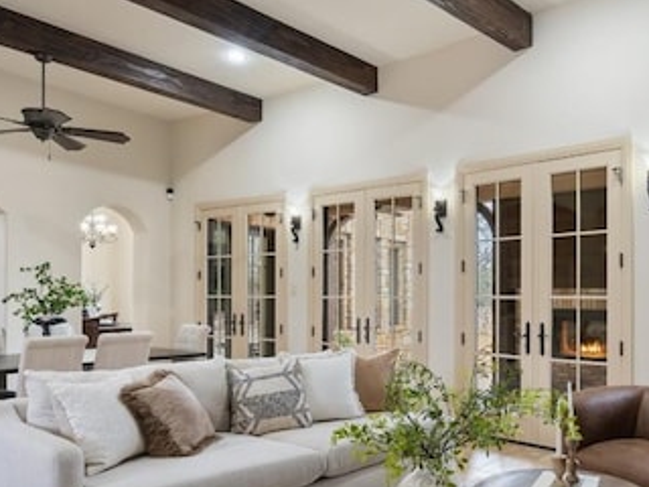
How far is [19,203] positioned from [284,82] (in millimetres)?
3066

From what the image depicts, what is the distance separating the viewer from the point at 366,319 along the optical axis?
6269mm

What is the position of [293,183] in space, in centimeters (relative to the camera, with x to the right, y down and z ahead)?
(-30, -64, 716)

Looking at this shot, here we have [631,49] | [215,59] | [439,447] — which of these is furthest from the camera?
[215,59]

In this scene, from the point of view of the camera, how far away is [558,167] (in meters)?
4.83

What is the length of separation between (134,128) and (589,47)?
5.63 meters

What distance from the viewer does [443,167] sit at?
5.67m

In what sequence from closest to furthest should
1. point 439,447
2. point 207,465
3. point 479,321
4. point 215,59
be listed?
point 439,447
point 207,465
point 479,321
point 215,59

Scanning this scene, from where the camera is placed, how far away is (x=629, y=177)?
14.3 ft

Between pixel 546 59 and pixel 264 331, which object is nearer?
pixel 546 59

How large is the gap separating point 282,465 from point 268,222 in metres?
4.68

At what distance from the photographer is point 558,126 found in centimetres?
485

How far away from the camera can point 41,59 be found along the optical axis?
6.06 meters

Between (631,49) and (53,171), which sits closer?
(631,49)

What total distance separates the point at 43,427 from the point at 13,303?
4.53m

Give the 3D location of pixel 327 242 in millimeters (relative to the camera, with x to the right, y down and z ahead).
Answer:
(64, 4, 6770)

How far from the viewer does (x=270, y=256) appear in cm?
736

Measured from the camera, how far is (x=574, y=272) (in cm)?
471

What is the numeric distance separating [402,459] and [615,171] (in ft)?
11.2

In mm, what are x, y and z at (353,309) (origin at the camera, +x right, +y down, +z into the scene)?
(323, 680, 6411)

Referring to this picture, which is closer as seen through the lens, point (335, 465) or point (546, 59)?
point (335, 465)

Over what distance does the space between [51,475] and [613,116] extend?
4152mm

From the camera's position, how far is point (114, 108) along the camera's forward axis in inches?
321
